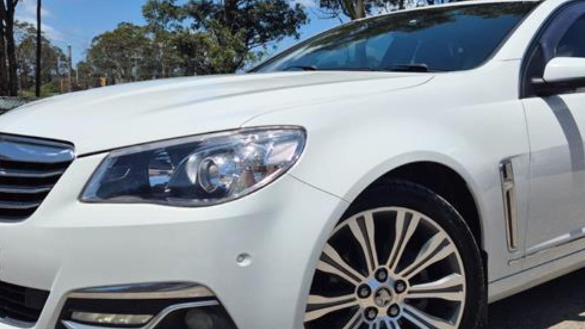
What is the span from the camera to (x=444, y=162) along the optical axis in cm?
230

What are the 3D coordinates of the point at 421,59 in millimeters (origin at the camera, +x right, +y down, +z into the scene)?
(599, -487, 3018)

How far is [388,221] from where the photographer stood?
7.17 ft

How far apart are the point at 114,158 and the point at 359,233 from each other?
790mm

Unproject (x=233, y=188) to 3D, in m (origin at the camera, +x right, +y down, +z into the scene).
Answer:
(-0.17, 0.07, 1.91)

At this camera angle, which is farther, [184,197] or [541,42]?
[541,42]

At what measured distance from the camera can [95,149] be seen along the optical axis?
2.02 metres

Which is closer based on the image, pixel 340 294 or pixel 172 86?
pixel 340 294

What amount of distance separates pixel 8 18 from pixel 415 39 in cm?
3225

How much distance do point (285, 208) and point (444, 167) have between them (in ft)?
2.37

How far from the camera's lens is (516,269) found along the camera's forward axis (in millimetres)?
2601

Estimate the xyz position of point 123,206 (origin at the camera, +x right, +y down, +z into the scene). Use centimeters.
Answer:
(-48, 12, 192)

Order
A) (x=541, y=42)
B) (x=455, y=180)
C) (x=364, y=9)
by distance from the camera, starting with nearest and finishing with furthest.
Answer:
(x=455, y=180) → (x=541, y=42) → (x=364, y=9)

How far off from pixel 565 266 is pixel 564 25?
1.16 metres

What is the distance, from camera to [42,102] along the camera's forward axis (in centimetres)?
266

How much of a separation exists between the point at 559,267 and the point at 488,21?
47.4 inches

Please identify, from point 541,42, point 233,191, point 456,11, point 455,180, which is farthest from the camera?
point 456,11

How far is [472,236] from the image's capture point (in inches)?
91.5

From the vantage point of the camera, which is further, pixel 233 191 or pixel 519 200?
pixel 519 200

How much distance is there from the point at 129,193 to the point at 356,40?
1.95m

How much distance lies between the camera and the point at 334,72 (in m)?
2.97

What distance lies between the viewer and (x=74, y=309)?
77.4 inches

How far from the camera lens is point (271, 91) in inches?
88.7
